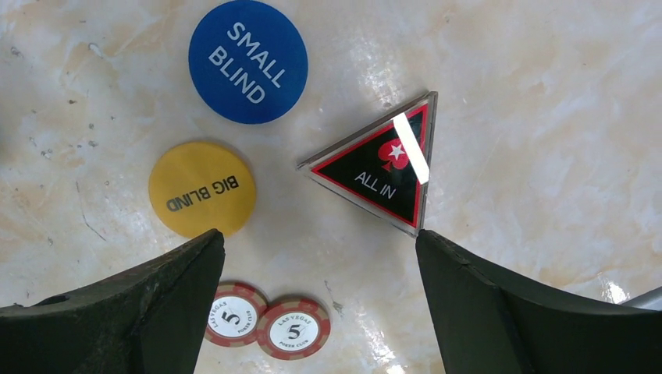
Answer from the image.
Q: For alignment with the blue button at (247, 51), is a left correction of the hand required?
A: yep
Q: left or right for the yellow button at (201, 178)
A: left
Q: How far forward until the jaws are level with the blue button at (247, 51)?
A: about 5 cm
Q: Along the approach direction, how far is the yellow button at (201, 178) past the fingertips?
A: about 2 cm
